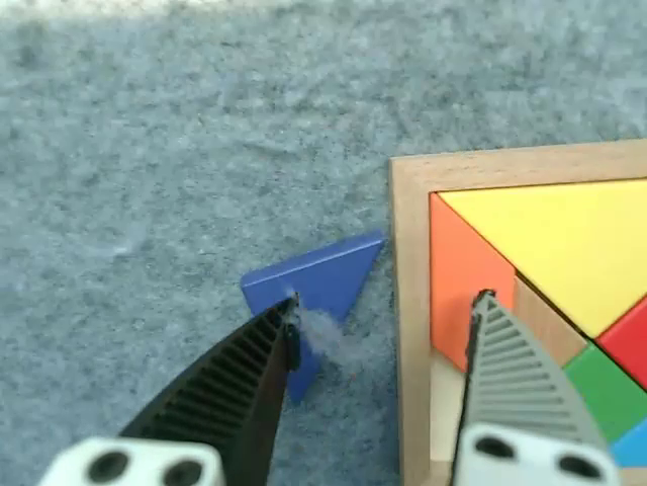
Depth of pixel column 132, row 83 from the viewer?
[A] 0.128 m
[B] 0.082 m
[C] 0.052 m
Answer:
[A] 0.128 m
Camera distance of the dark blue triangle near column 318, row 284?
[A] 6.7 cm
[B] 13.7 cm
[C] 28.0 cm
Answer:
[B] 13.7 cm
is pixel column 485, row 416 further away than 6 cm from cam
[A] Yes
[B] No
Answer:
[A] Yes
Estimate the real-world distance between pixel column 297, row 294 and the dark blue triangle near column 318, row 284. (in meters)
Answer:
0.007 m
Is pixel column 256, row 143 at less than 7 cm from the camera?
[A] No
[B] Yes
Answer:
[A] No
